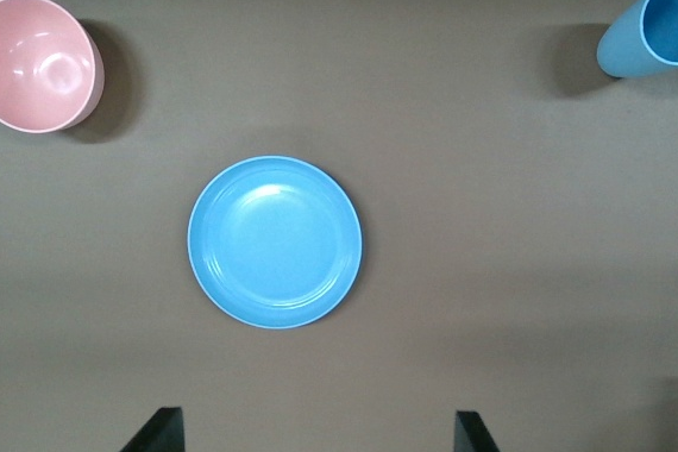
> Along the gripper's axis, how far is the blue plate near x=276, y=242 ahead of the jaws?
~38.0 centimetres.
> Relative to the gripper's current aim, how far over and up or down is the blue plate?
Left 7.6 centimetres, up 3.0 centimetres.
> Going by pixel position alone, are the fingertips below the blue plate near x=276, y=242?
Yes.
